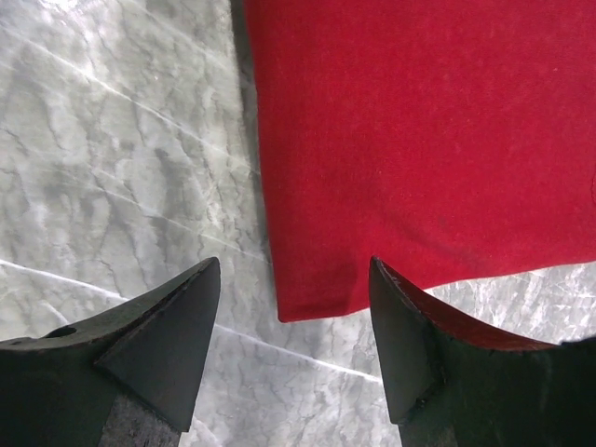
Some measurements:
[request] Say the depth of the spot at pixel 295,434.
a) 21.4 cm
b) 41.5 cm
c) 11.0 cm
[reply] a
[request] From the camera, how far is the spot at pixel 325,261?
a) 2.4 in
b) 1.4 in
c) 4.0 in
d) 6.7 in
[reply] d
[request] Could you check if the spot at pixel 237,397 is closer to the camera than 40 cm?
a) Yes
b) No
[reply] a
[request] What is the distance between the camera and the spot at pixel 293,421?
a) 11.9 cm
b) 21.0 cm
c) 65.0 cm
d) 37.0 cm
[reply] b
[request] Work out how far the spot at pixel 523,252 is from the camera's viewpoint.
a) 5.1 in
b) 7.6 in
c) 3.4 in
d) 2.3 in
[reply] b
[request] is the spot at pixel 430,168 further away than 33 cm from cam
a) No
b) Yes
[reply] a
